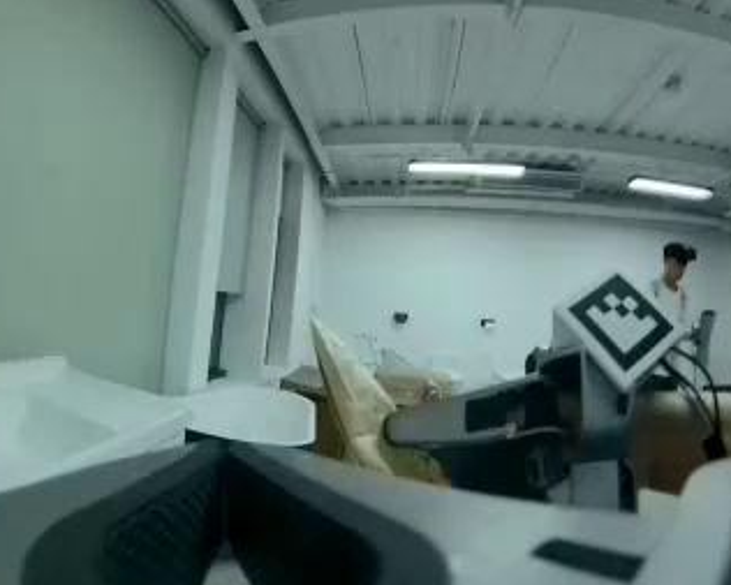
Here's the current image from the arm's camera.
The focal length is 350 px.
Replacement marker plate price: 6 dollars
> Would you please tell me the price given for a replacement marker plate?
The replacement marker plate is priced at 6 dollars.
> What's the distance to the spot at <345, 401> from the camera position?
Around 0.8ft.
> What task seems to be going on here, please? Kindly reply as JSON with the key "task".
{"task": "a robot gripper handling a tan, pointed, paper-like item"}
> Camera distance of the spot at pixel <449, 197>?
Around 14.2ft.
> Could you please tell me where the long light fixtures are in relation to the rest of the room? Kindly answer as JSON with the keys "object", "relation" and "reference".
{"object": "long light fixtures", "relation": "on", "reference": "ceiling"}
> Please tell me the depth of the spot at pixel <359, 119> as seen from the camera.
Around 10.7ft.
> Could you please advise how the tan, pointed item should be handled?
Grip gently to avoid crumpling it.
